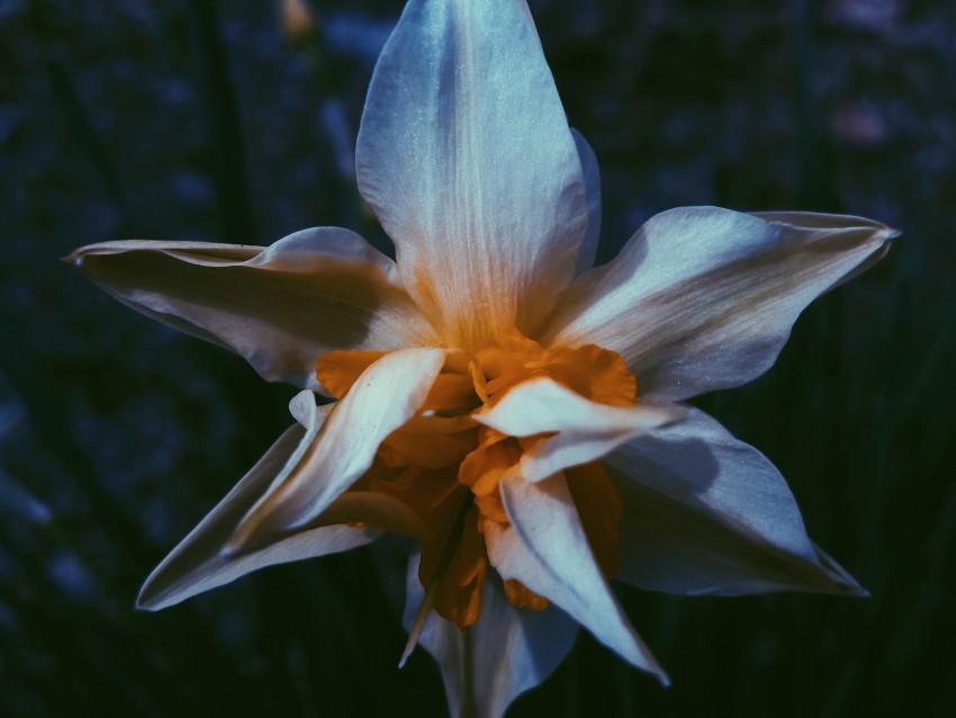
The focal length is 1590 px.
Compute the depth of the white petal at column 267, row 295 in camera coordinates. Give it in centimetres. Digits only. 15.6
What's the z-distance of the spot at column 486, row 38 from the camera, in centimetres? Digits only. 15.2
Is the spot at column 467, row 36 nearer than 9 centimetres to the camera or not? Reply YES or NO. NO
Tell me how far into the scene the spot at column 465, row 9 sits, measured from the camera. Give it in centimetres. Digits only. 15.2
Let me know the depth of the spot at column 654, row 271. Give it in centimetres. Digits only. 15.2
